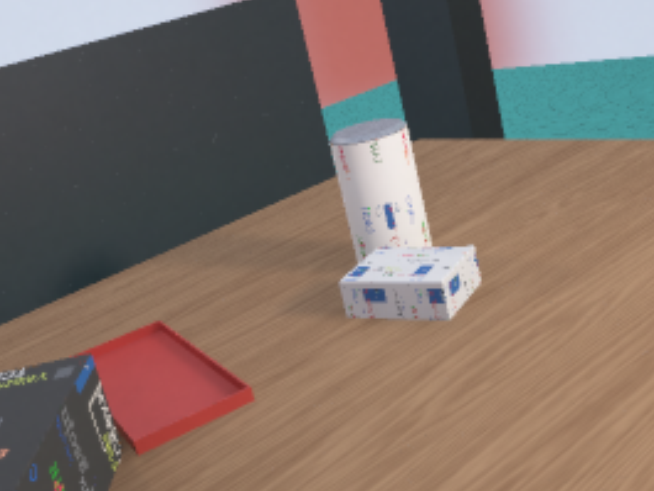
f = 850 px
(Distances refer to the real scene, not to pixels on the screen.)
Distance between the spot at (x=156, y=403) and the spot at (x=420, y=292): 8.0 in
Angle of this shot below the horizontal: 18 degrees
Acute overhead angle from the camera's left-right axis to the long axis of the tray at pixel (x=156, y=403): 59 degrees
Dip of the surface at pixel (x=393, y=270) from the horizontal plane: 1 degree
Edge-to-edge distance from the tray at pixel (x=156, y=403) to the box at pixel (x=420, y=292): 4.3 in
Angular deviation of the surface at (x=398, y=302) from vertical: 0 degrees
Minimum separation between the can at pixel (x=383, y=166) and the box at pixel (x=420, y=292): 0.6 in
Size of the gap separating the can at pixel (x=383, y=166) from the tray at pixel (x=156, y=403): 6.7 in
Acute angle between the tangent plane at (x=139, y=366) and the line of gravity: 90 degrees
